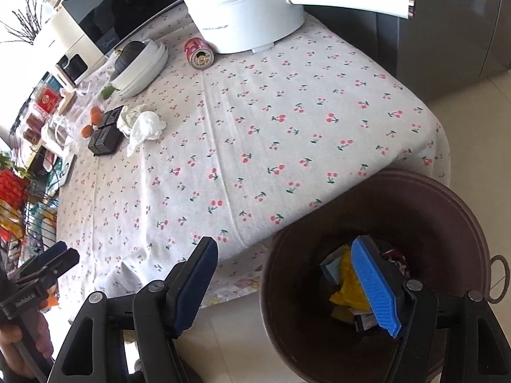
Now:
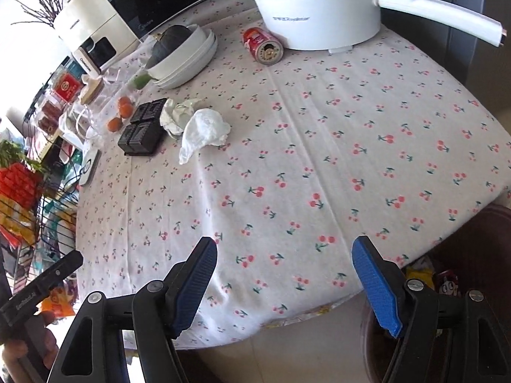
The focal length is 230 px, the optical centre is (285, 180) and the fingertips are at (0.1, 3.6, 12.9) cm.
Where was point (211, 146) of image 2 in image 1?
[150, 140]
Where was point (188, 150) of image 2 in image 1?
[133, 145]
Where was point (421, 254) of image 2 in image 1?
[297, 214]
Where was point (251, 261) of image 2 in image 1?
[166, 224]
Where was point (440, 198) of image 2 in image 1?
[320, 163]
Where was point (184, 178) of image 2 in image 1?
[133, 168]
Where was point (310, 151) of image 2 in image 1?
[216, 136]
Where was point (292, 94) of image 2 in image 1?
[213, 92]
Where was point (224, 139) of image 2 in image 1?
[159, 134]
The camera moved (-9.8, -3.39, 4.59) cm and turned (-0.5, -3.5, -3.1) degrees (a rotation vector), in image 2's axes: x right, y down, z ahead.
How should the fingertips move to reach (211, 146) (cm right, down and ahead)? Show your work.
Same point in image 1: (150, 140)
Lens distortion: too large to triangulate
Estimated depth ≈ 29.8 cm
Right of the camera ≈ -10.0 cm
Down from the camera ≈ -4.7 cm
From the fingertips = (right, down, depth) − fingertips = (-10.0, -4.7, 29.8) − (0.1, 3.6, 12.9) = (-10.1, -8.3, 16.9) cm
Would the fingertips close on that exact spot? no
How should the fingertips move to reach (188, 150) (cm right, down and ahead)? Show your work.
Same point in image 1: (133, 145)
Lens distortion: too large to triangulate
Estimated depth ≈ 27.7 cm
Right of the camera ≈ -12.6 cm
Down from the camera ≈ -3.9 cm
From the fingertips = (right, down, depth) − fingertips = (-12.6, -3.9, 27.7) − (0.1, 3.6, 12.9) = (-12.7, -7.5, 14.8) cm
Would the fingertips close on that exact spot? no
